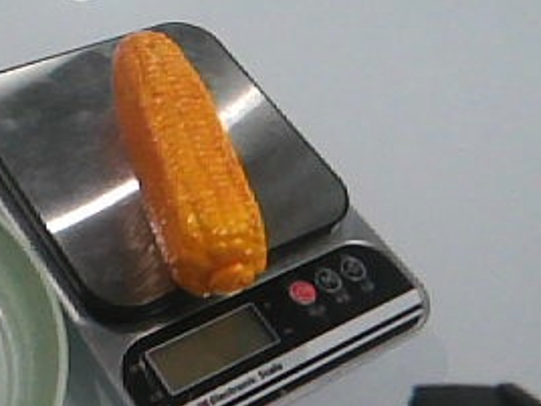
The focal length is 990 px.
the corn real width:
4cm.
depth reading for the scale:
39cm.
